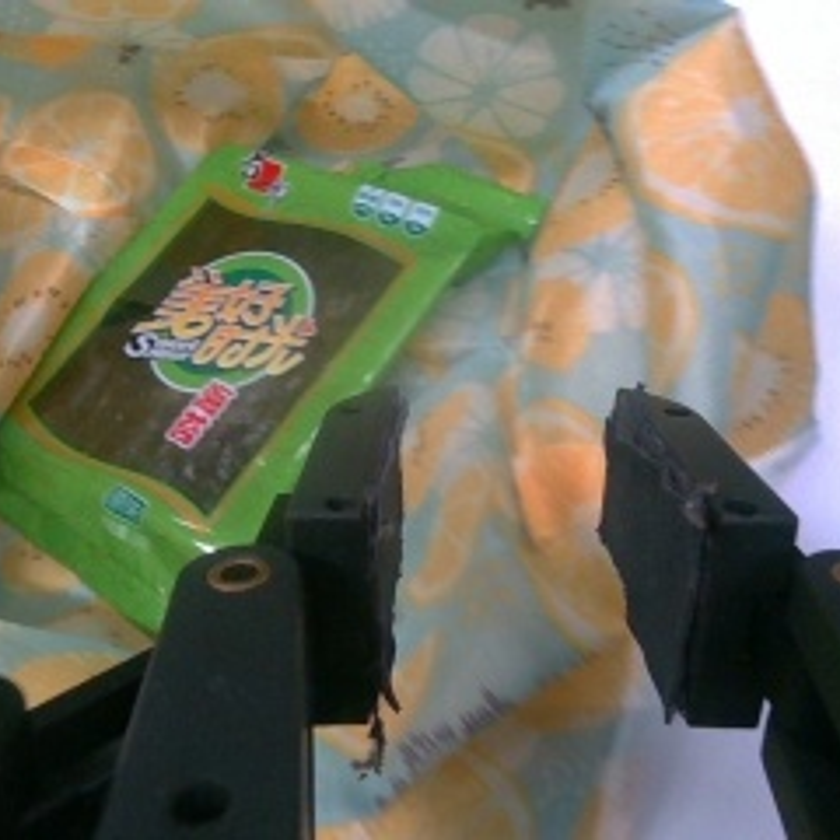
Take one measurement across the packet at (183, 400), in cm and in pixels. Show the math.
Real span ~ 14.8 cm
Endpoints: (46, 551), (394, 168)
Span in pixels = sqrt((394 - 46)**2 + (551 - 168)**2) = 517 px
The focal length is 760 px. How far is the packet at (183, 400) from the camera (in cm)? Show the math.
Distance from the camera = focal length * real span / span in pixels = 760 * 14.8 / 517 = 21.8 cm
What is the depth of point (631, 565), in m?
0.092
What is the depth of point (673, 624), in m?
0.080
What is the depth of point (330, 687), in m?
0.081
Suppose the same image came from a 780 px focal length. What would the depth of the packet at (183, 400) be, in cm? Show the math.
Distance from the camera = focal length * real span / span in pixels = 780 * 14.8 / 517 = 22.3 cm
